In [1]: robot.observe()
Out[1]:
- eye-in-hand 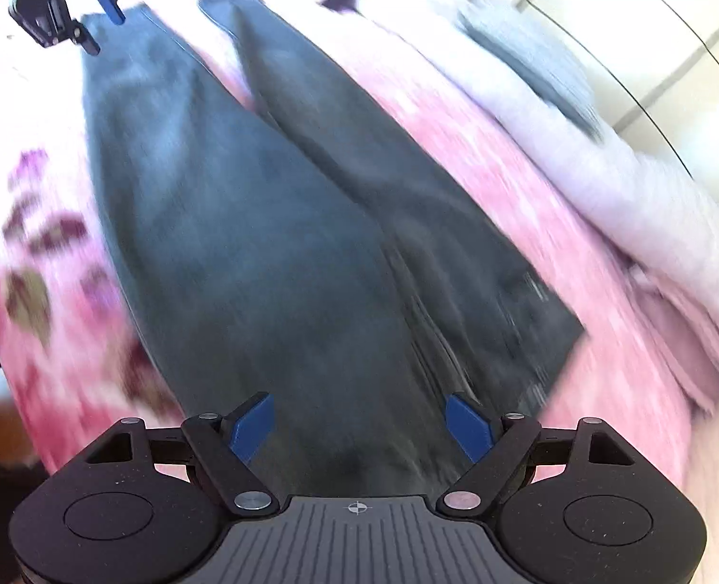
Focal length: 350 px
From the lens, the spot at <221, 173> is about 308 millimetres away.
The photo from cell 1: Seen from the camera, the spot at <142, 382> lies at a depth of 213 millimetres.
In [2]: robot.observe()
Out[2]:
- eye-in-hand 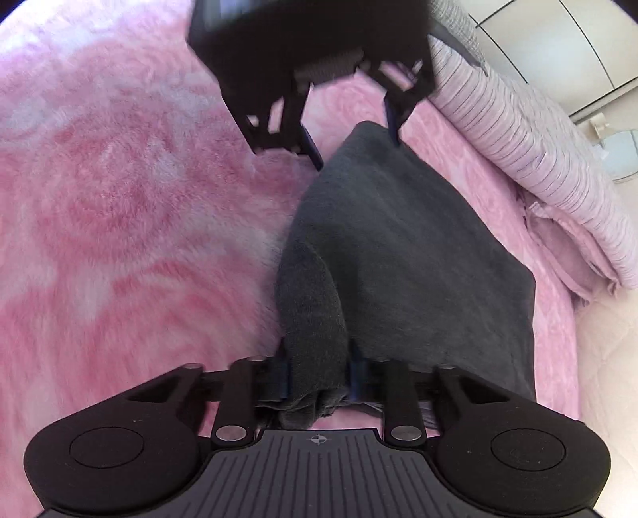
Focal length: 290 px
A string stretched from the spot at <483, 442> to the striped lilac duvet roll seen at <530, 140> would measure 577 millimetres.
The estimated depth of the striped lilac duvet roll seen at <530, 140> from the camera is 386 millimetres.
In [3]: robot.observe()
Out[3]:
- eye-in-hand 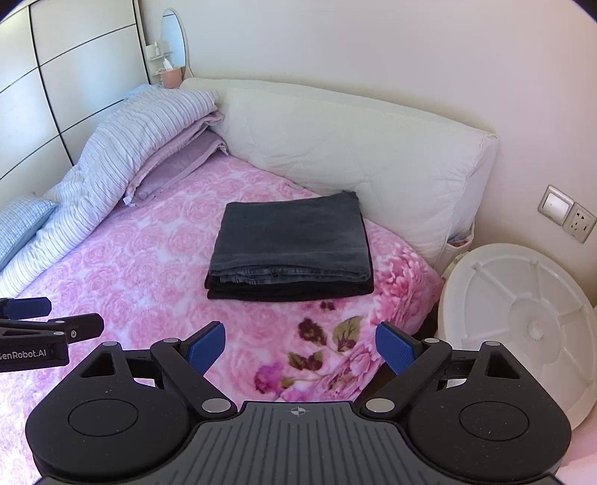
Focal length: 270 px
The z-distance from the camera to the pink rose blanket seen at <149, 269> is 658 millimetres.
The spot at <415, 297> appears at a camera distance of 596 millimetres.
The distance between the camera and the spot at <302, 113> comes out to 687 millimetres.
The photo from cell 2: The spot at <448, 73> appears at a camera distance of 370 millimetres.
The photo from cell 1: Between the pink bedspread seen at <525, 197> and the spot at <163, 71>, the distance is 609 millimetres.
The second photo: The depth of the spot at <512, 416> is 53 millimetres.
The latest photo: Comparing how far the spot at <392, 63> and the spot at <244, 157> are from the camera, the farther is the spot at <244, 157>.
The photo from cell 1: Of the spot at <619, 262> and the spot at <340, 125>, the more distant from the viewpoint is the spot at <619, 262>.
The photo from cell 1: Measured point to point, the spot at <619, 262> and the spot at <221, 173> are 774 millimetres apart.
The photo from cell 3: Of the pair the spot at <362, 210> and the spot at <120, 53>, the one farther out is the spot at <120, 53>.
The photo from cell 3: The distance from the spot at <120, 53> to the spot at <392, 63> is 1875 millimetres.
